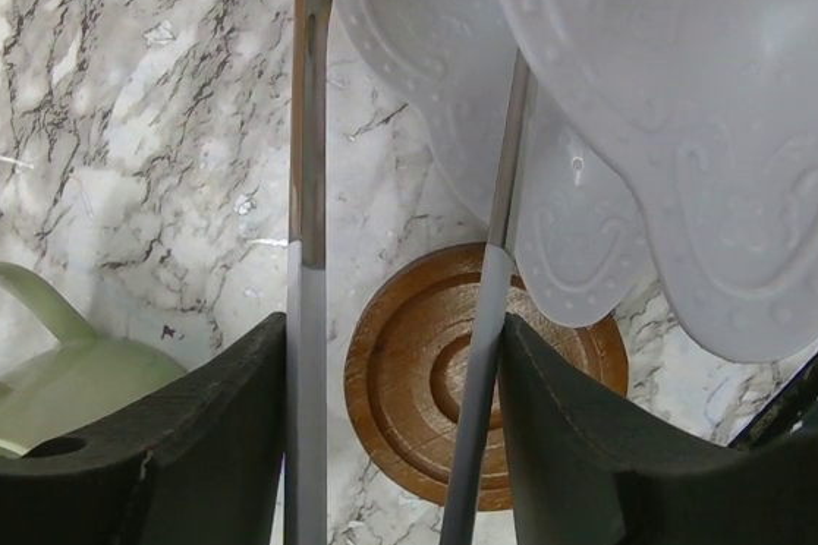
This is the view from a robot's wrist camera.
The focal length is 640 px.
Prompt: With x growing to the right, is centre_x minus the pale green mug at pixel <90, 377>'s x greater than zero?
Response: yes

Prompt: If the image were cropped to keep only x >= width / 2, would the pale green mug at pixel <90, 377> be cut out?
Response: yes

